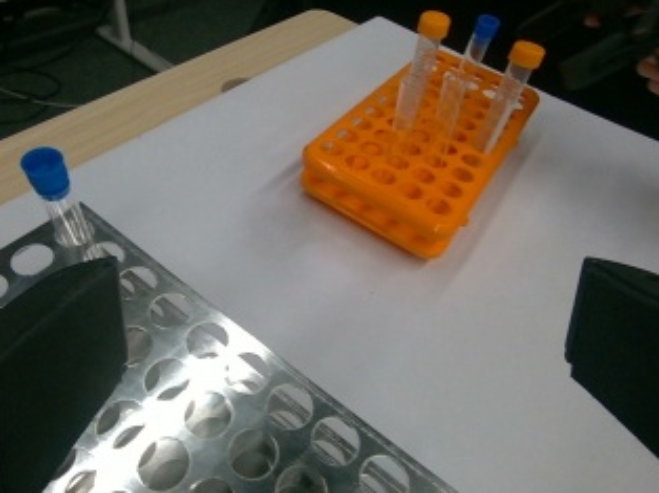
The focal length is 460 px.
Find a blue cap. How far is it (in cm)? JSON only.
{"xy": [43, 164], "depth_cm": 18.9}
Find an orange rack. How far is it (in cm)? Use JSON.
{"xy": [404, 181], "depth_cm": 32.9}
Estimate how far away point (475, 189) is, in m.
0.334
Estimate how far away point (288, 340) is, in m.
0.289
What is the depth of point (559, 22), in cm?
37.7
